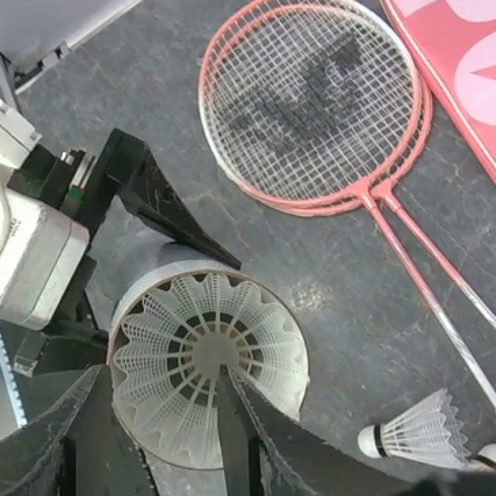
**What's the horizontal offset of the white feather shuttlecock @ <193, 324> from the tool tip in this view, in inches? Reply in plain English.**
Approximately 0.4 inches right.

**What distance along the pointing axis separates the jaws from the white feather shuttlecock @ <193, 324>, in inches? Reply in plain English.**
About 1.1 inches.

